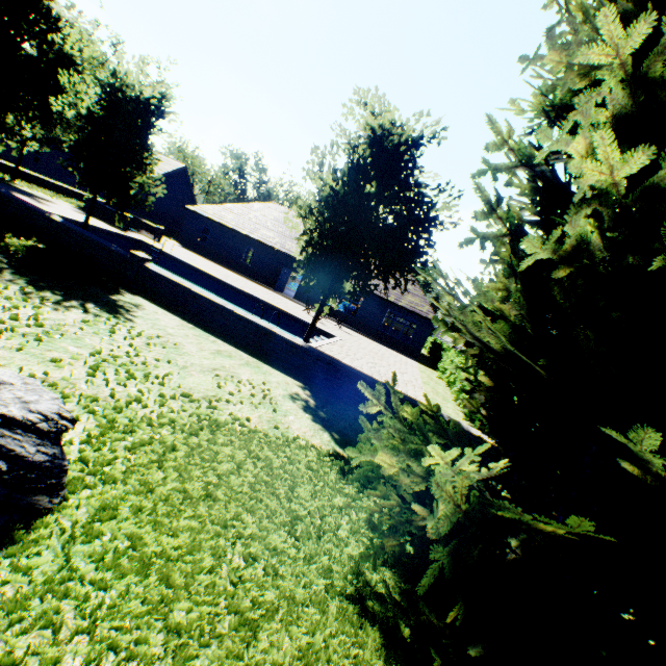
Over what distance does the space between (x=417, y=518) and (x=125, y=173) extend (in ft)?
45.4

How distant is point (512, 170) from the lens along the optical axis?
335cm

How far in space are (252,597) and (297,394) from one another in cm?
494

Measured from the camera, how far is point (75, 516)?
8.66 ft

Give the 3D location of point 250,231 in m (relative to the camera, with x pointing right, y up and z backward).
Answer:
(-7.66, 9.39, -30.83)

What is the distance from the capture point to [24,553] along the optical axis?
2.27 meters

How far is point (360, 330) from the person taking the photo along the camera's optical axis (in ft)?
94.4

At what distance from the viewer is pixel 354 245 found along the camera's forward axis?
29.4 ft

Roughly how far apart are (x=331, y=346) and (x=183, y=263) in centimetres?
1197

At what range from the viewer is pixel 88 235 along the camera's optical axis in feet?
33.8

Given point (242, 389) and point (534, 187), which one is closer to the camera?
point (534, 187)

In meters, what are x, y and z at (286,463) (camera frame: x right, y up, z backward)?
(-0.65, -1.83, -4.67)

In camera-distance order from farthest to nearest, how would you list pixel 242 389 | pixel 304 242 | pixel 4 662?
pixel 304 242
pixel 242 389
pixel 4 662

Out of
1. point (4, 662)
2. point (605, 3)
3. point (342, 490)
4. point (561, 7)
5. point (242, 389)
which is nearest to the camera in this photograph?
point (4, 662)

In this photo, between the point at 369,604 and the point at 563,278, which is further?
the point at 369,604

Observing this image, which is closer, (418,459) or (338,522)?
(418,459)

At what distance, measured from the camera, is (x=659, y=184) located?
6.79 ft

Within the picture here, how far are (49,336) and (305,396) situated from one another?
15.5ft

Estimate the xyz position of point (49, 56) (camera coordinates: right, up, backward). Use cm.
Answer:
(-1019, 992, -1196)

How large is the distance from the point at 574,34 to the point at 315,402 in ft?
22.4

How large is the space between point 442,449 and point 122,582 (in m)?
2.58

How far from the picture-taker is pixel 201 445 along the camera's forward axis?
414 centimetres

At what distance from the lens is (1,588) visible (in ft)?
6.82
